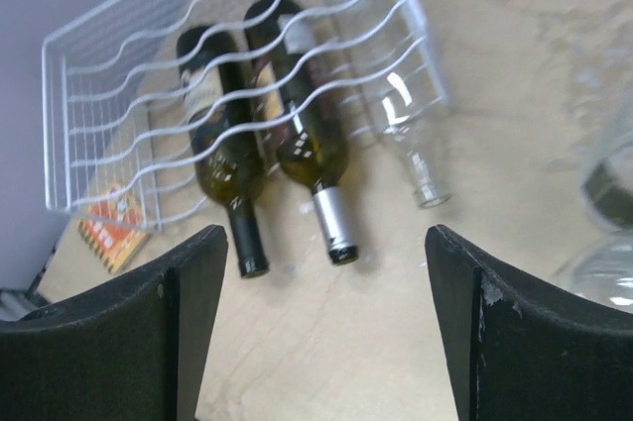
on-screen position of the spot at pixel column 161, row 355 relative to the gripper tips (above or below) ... below
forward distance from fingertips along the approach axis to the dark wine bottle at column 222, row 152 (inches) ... 8.6
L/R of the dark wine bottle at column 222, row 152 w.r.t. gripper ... left
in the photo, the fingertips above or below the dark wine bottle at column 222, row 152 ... below
